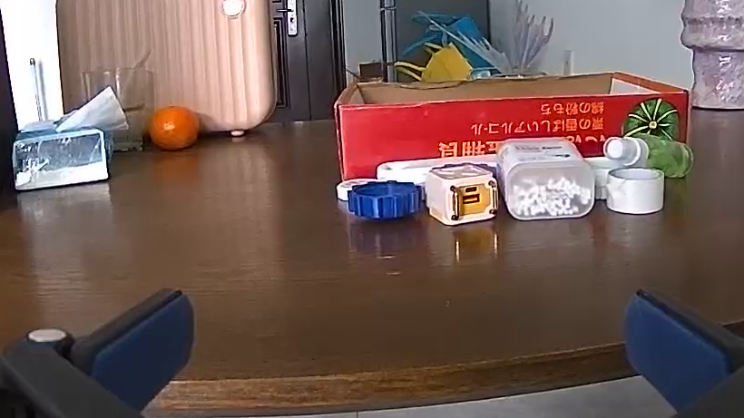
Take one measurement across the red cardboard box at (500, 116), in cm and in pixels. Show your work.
True span ~ 31.8 cm
Endpoints: (338, 132), (687, 98)
Apparent span = sqrt((687 - 338)**2 + (132 - 98)**2) = 351 px
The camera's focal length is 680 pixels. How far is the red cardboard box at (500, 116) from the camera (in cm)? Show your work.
Depth = focal length * true span / apparent span = 680 * 31.8 / 351 = 61.6 cm
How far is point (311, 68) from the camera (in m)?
5.08
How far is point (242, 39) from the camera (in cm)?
86.1
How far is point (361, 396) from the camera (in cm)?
26.7
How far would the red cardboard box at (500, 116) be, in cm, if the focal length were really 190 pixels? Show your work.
Depth = focal length * true span / apparent span = 190 * 31.8 / 351 = 17.2 cm
